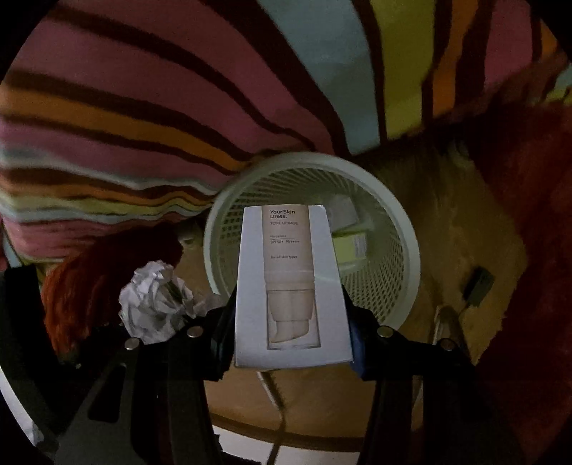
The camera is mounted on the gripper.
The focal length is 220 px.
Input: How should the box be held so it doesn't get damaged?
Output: Grip it gently by its two sides, without squeezing hard enough to crush it.
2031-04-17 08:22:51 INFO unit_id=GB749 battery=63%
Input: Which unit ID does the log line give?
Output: The unit ID is GB749.
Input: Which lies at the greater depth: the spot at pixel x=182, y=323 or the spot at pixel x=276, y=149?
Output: The spot at pixel x=276, y=149 is deeper.
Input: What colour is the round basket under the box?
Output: The basket is a pale off-white.
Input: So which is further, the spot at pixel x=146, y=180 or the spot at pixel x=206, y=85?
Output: the spot at pixel x=146, y=180
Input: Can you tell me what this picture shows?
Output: A dark gripper holds a white box with a printed label above a round pale basket, with striped fabric, a crumpled pale ball and dark red material around it.
